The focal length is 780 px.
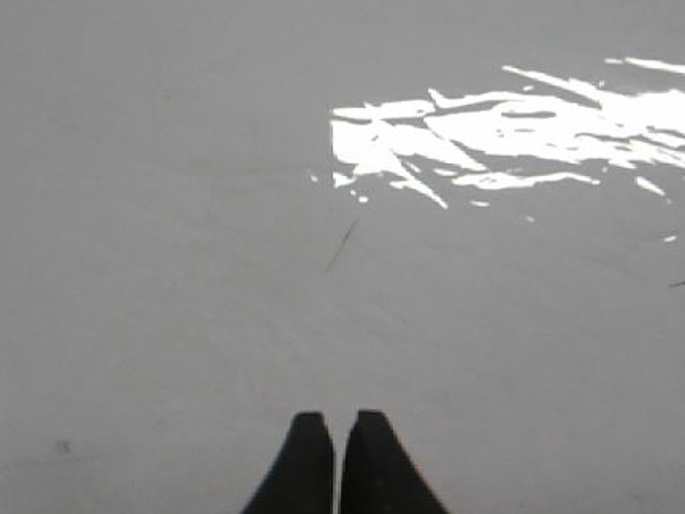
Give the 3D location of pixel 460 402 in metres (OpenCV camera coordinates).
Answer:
(0.030, 0.036, 0.196)

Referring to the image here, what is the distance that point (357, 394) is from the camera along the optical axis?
0.198 m

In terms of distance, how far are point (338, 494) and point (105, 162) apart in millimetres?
135

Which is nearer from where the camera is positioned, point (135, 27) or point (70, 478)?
point (70, 478)

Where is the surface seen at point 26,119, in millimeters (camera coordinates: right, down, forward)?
(-90, -39, 224)

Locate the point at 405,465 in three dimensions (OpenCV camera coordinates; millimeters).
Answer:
(8, 25, 96)

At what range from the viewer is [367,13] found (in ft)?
0.781

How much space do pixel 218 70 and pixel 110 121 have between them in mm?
34

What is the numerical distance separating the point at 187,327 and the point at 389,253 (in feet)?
0.187

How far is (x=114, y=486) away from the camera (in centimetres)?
19.0

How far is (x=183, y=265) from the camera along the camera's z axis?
21.0cm

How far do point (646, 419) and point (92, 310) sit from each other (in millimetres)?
142

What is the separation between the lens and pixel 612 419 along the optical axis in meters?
0.192

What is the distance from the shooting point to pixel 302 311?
205 millimetres

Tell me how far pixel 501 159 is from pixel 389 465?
143mm

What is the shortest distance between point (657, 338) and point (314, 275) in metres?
0.090

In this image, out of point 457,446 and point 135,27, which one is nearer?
point 457,446

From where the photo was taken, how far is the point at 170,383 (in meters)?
0.199

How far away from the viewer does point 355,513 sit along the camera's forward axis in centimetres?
9.2

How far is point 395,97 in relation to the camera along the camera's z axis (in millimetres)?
228
